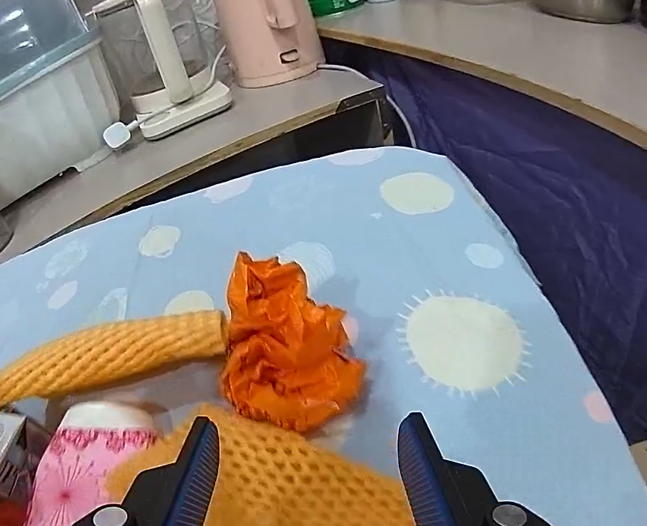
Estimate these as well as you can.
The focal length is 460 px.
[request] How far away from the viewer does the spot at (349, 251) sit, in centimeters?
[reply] 29.0
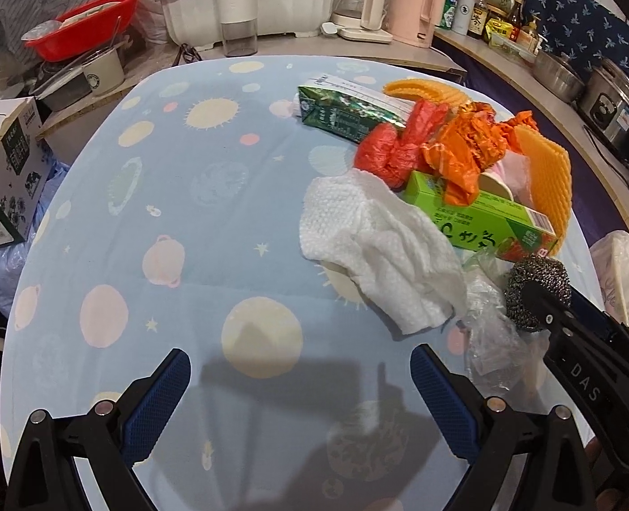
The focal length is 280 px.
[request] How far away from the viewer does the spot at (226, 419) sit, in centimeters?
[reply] 13.1
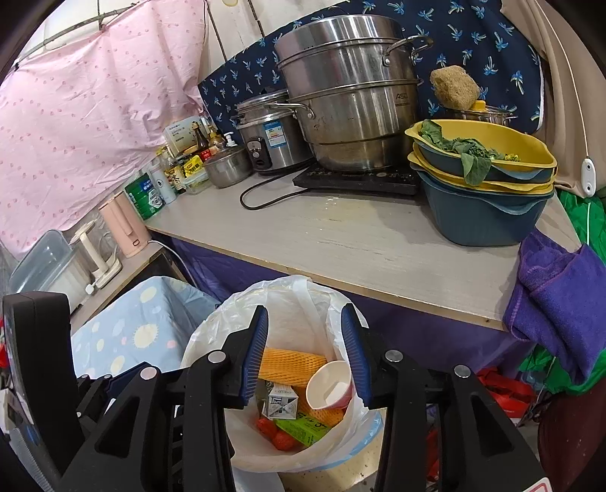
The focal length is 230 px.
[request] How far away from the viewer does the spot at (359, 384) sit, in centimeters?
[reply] 7.5
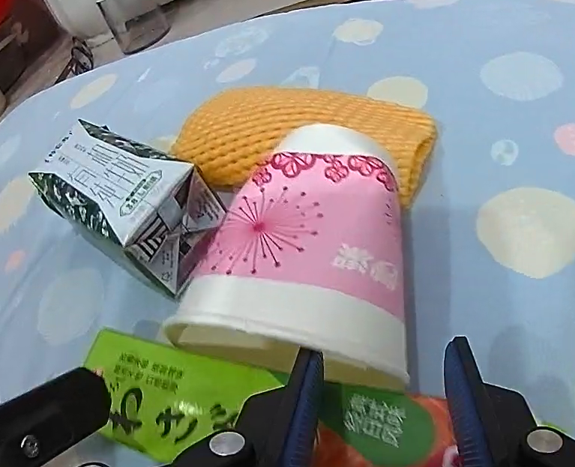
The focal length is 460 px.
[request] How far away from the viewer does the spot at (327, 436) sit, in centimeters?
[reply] 11.7
